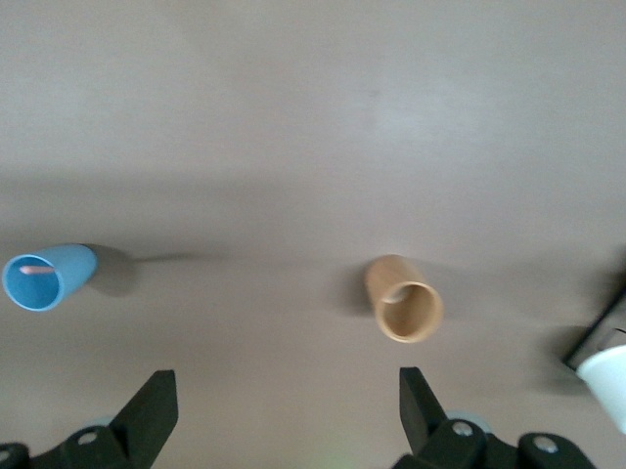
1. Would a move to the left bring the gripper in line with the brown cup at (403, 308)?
no
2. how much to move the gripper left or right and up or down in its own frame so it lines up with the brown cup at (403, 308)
146 mm to the right, then 93 mm down
